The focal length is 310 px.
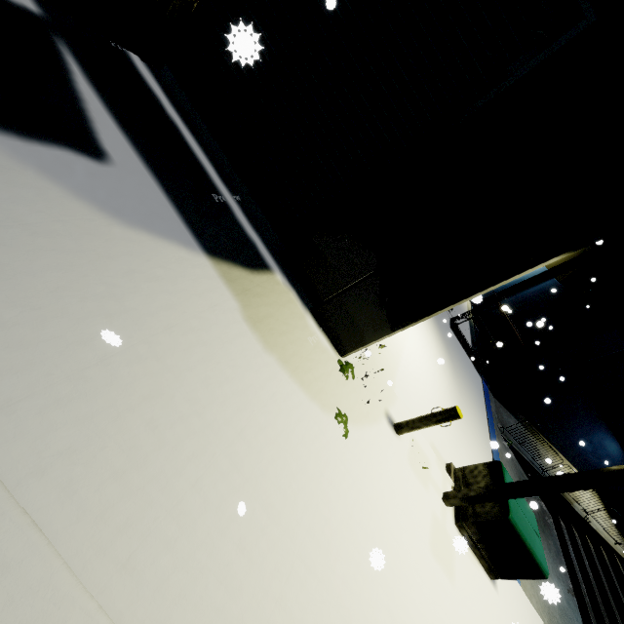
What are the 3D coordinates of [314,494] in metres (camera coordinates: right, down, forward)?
(0.03, 2.06, 3.51)

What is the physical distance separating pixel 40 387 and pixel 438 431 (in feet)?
25.0

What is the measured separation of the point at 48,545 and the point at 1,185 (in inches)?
104

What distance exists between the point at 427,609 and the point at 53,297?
18.3 ft

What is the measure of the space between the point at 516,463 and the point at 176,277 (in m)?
13.8

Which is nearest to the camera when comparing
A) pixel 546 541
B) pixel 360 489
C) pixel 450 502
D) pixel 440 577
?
pixel 360 489

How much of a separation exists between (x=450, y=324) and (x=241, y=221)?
476 inches

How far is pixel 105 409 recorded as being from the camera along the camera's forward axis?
7.69 ft

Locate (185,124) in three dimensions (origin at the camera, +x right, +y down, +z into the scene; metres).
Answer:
(-1.97, -2.93, 4.88)

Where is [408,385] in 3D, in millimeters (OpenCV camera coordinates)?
(2257, 1730, 7332)

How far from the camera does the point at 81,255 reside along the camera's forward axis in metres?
2.73

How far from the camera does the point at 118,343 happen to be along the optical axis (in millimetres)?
2408

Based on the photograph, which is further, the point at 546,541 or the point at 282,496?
the point at 546,541

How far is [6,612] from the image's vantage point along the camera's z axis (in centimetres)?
159

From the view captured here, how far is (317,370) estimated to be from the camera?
15.1ft

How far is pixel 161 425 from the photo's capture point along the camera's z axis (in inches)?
102

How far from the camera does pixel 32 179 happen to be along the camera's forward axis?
2.70 metres

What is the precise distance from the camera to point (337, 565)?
331 centimetres

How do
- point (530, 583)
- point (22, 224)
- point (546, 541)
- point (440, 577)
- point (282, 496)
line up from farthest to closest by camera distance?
point (546, 541) → point (530, 583) → point (440, 577) → point (282, 496) → point (22, 224)

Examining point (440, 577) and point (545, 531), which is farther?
point (545, 531)

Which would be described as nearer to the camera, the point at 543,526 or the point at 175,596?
the point at 175,596

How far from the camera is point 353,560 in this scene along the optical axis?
351 cm

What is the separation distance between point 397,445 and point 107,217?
5.30 m
